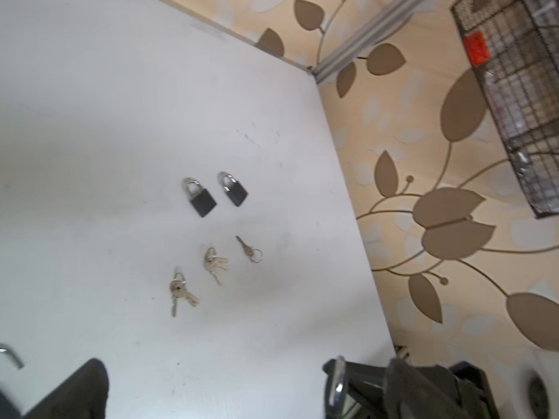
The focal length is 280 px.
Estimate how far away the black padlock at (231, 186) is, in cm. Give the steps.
Physical size ≈ 5.7 cm
Endpoints: (220, 172), (243, 201)
Size in the image = √((243 - 220)² + (201 - 172)²) = 37 px
Distance = focal length × physical size / size in the image = 280 × 5.7 / 37 = 43.1 cm
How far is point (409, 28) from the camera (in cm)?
64.9
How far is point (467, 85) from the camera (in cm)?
57.8
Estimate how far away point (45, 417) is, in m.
0.068
